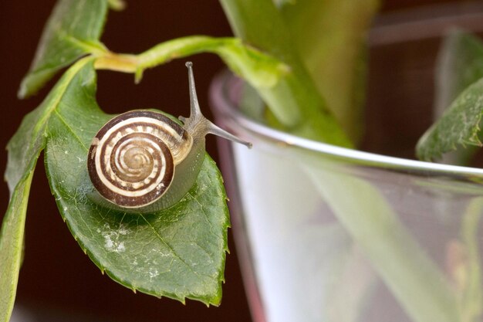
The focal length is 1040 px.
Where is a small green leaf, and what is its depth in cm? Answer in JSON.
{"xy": [111, 233], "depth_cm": 14.6}
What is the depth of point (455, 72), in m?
0.217
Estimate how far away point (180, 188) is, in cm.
15.0
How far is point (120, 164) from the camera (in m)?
0.156
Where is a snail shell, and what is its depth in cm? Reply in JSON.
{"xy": [149, 157], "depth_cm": 15.6}
